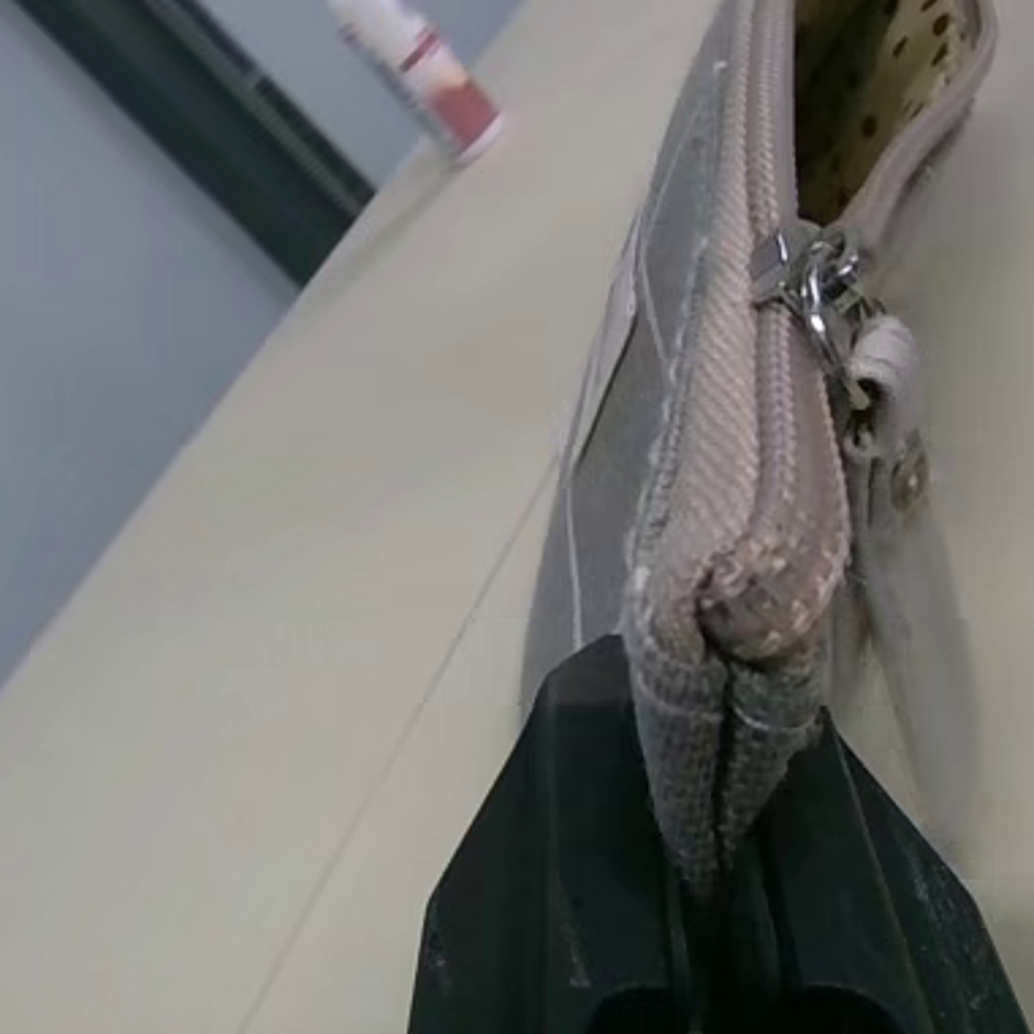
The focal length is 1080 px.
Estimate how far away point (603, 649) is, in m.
0.083
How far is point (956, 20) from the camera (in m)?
0.141
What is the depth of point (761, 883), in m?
0.066
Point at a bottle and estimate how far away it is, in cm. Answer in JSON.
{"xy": [392, 36], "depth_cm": 55.5}
